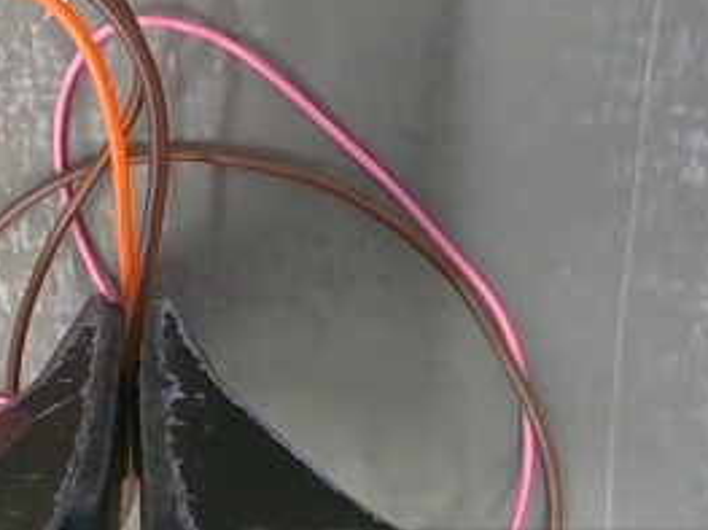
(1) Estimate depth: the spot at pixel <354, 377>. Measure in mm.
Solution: 150
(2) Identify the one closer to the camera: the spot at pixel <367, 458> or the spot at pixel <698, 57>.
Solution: spot at pixel <698, 57>
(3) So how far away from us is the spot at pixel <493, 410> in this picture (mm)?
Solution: 148
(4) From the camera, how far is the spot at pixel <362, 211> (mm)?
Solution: 140
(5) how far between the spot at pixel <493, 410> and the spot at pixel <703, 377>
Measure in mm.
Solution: 26
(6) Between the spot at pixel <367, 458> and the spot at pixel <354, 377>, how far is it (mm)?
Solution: 13
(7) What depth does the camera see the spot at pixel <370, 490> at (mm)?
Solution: 156
